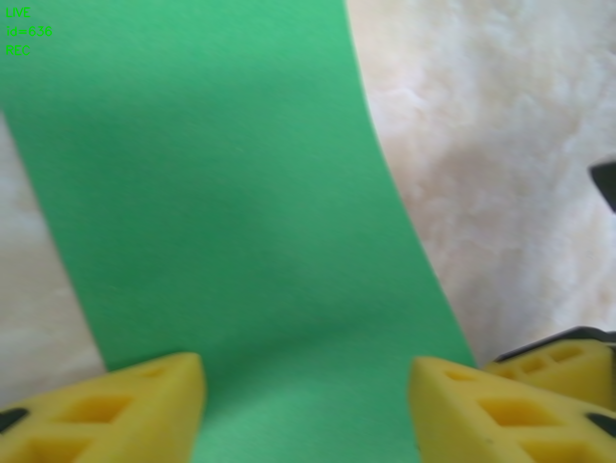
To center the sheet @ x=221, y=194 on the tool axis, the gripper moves 0.021 m left and 0.039 m up.
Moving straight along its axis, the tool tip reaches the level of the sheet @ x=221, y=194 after 0.020 m.
